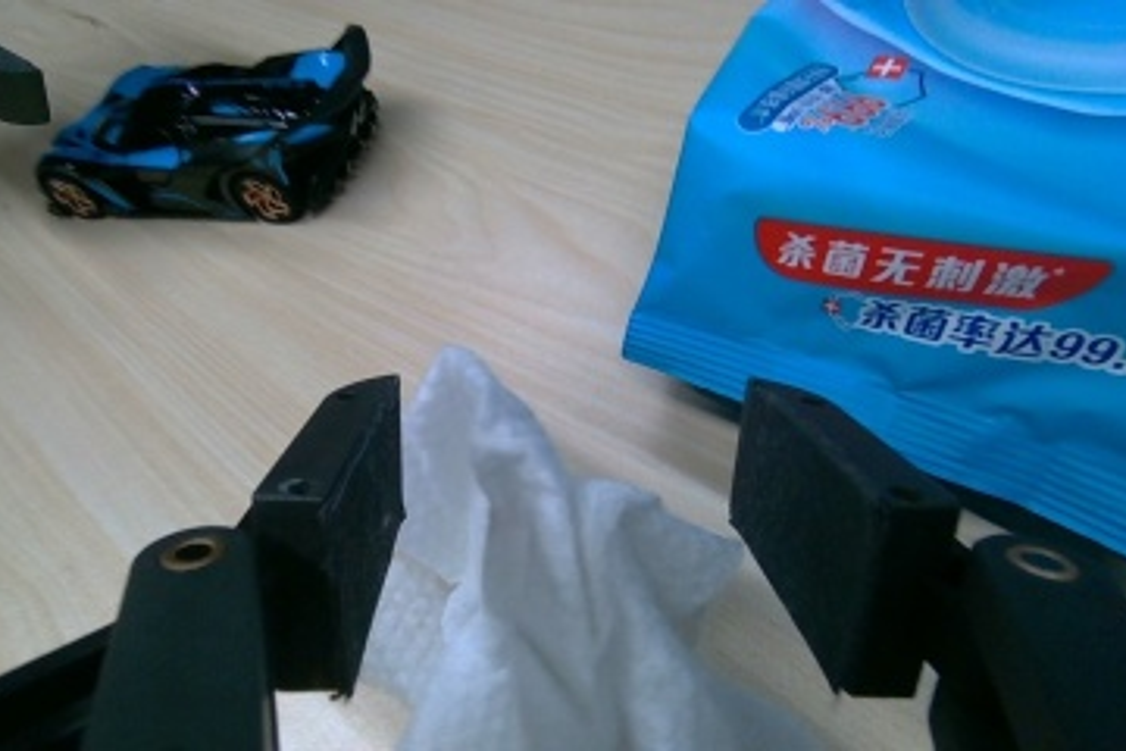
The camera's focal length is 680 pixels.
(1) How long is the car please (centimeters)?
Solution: 13.0
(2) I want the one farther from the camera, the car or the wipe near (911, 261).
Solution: car
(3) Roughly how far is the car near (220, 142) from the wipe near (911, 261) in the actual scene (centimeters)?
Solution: 21.0
